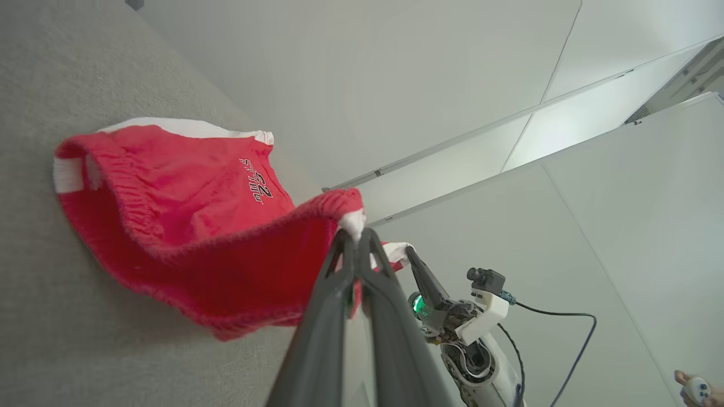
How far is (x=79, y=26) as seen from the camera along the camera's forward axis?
0.215 metres

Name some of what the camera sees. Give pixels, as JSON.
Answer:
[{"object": "small controller", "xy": [696, 388]}]

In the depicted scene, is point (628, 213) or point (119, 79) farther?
point (628, 213)

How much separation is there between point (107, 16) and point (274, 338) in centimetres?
37.2

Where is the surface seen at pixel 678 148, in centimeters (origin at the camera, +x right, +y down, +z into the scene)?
(124.8, -26.1, 105.0)

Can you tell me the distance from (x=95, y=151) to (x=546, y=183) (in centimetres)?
130.9

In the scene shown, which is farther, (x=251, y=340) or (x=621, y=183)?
(x=621, y=183)

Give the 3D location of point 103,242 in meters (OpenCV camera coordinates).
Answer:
(-0.162, 0.017, 0.164)

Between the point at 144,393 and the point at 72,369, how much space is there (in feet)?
0.155

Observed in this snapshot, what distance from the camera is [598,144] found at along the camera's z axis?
1.099 m

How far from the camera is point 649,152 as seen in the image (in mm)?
1057

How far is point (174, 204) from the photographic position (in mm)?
201

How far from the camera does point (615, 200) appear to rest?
3.460 feet

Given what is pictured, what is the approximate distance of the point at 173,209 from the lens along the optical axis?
0.201 metres

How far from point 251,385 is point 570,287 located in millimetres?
1172

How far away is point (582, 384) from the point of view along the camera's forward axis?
3.157ft

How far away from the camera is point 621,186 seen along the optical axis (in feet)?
3.470
